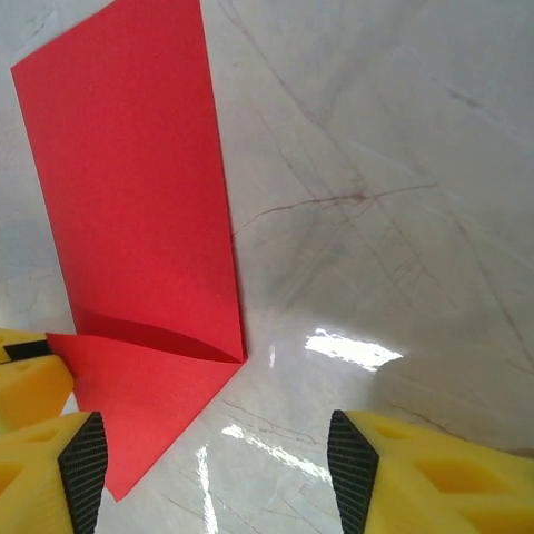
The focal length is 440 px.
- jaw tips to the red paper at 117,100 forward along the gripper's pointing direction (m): 0.069
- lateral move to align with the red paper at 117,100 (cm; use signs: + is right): -2.9
